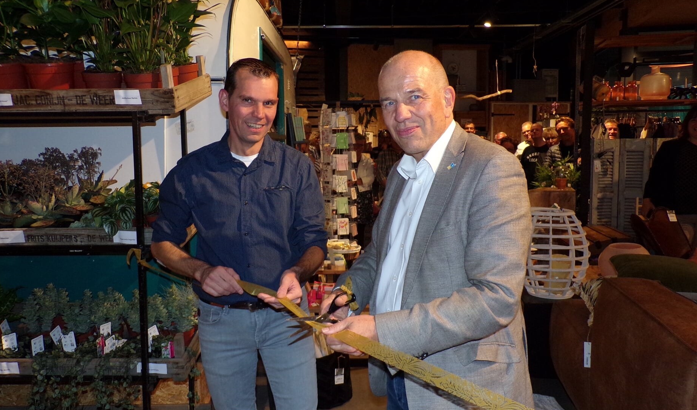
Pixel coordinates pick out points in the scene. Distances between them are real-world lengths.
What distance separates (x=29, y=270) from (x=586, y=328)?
10.4 ft

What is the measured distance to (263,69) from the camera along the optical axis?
86.3 inches

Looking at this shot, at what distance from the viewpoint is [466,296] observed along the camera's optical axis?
1352mm

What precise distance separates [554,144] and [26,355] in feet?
22.3

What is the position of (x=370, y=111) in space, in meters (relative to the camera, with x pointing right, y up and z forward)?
(0.46, 1.99, 11.37)

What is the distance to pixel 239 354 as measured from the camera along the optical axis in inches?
86.5

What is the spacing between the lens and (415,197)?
165 cm

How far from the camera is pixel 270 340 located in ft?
7.30

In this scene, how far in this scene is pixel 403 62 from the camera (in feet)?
5.08

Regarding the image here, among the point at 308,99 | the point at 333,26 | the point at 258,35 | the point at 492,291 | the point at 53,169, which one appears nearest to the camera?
the point at 492,291

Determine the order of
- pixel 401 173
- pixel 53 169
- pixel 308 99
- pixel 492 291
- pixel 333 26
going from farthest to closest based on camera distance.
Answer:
pixel 308 99
pixel 333 26
pixel 53 169
pixel 401 173
pixel 492 291

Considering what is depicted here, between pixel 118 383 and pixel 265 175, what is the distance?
4.54 feet

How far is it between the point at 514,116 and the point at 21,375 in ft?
37.4

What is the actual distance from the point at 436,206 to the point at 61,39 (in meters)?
1.97

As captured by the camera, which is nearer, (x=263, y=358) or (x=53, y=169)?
(x=263, y=358)

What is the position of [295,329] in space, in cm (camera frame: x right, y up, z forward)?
(-22, -53, 224)

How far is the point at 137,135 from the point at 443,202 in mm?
1482

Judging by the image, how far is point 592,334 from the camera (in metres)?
2.56

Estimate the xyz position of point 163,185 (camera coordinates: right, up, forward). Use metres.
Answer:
(-0.81, 0.09, 2.32)

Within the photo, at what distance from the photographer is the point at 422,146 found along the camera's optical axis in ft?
5.27

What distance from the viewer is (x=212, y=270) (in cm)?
204

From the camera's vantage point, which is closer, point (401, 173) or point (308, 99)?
point (401, 173)

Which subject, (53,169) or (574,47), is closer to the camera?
(53,169)
